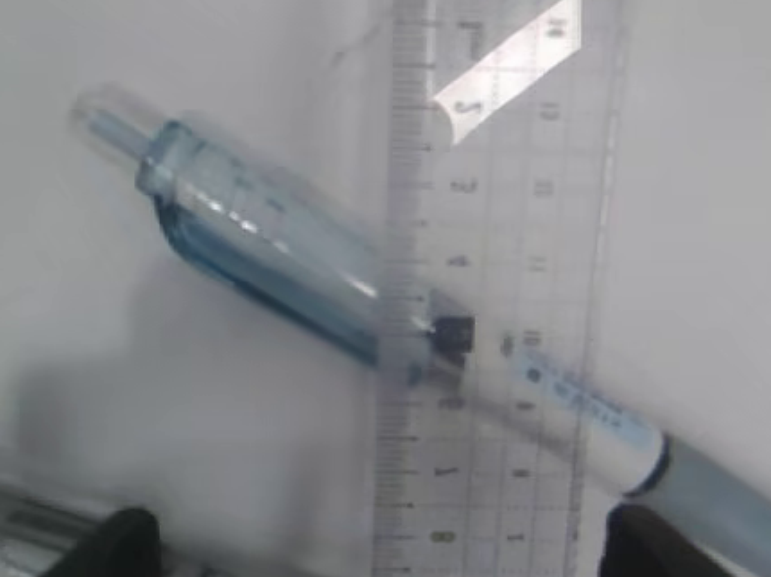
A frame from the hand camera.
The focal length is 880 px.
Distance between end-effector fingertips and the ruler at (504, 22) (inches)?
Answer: roughly 2.9 in
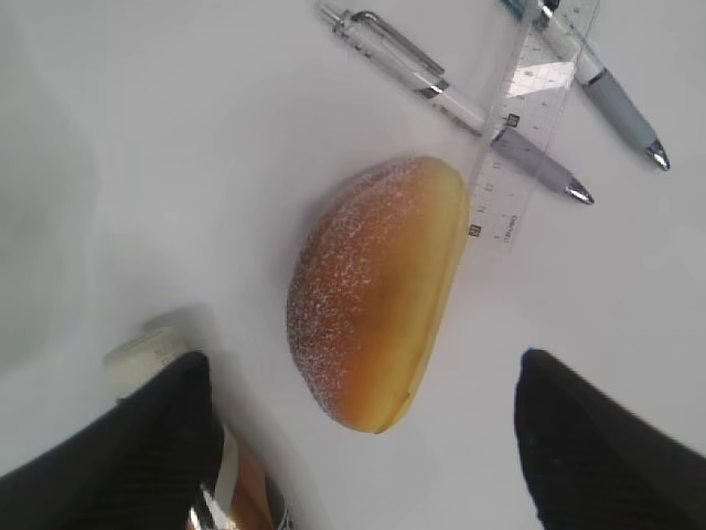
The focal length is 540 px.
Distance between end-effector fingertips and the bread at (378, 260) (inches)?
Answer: roughly 3.2 in
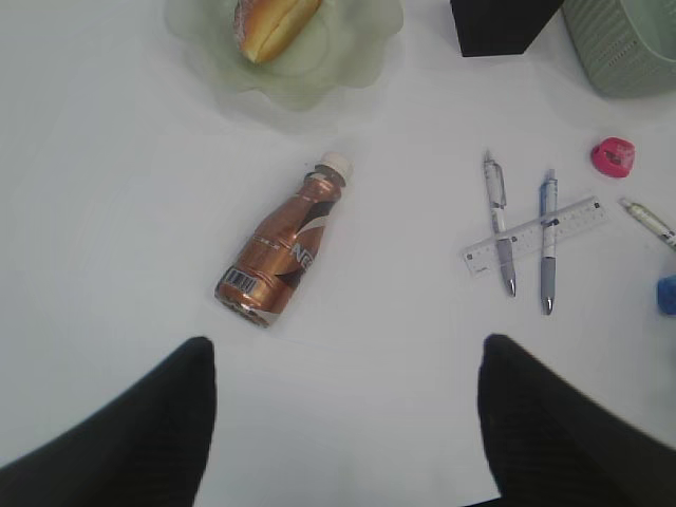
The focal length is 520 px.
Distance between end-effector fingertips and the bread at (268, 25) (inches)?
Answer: roughly 16.7 in
